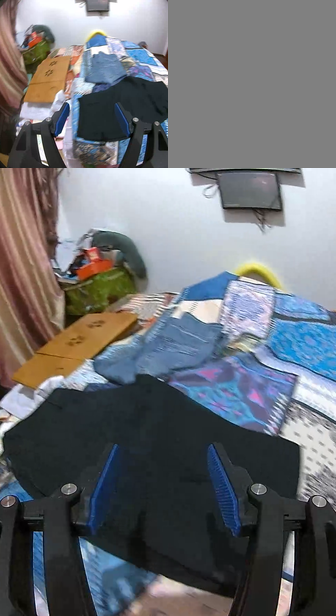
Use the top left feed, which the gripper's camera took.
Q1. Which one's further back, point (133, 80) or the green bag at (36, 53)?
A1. the green bag at (36, 53)

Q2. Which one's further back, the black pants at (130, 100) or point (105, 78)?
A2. point (105, 78)

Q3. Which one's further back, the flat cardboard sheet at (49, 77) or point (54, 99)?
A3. the flat cardboard sheet at (49, 77)

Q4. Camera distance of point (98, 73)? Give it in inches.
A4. 18 inches

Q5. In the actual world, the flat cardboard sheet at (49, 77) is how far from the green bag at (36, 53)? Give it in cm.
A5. 92 centimetres

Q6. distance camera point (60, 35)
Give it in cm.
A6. 131 centimetres

